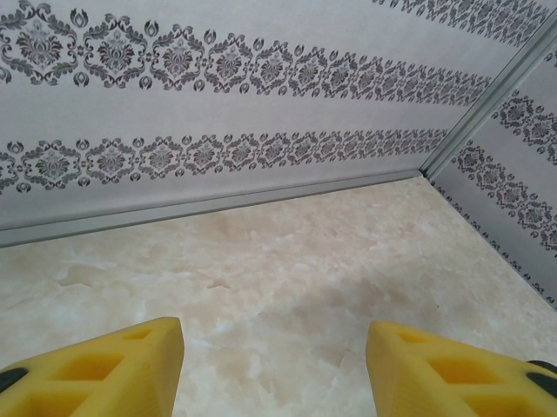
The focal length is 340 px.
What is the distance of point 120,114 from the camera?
0.367 meters

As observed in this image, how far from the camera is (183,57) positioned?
35.7 cm

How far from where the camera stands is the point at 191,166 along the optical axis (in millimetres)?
477

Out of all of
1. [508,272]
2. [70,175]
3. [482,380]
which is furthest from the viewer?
[508,272]

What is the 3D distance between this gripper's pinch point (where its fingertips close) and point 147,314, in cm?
32.1

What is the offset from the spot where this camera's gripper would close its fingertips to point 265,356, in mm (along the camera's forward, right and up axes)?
(293, -9, -130)

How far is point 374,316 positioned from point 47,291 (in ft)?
1.324

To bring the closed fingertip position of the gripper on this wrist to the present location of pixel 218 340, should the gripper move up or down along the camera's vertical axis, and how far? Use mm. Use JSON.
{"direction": "down", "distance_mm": 109}

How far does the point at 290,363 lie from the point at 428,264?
1.114ft

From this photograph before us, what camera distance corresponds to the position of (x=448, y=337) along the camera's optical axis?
503mm

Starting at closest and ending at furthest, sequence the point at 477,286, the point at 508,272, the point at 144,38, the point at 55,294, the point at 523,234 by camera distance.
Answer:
the point at 144,38 < the point at 55,294 < the point at 477,286 < the point at 508,272 < the point at 523,234

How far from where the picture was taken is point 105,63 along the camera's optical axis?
32.3cm

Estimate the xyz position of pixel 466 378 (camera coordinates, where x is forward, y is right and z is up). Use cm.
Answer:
(7.2, 4.1, -3.6)

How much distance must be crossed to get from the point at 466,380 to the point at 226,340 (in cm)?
34.3

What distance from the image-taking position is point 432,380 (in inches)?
2.43

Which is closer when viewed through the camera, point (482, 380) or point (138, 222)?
point (482, 380)

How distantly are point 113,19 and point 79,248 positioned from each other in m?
0.248

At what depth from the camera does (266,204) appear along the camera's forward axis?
559mm

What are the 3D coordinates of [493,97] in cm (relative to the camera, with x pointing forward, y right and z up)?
(74.5, 48.5, 25.0)

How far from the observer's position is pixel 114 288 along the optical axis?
1.239 feet

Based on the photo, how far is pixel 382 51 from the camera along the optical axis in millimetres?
497

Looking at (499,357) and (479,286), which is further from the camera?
(479,286)

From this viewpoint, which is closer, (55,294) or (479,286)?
(55,294)

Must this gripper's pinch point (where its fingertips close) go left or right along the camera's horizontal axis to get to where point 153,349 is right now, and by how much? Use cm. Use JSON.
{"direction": "left", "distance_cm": 2.7}

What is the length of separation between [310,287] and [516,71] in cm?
64.7

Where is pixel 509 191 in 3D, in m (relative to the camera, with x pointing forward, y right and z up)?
(0.756, 0.529, 0.044)

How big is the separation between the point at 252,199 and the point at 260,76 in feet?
0.660
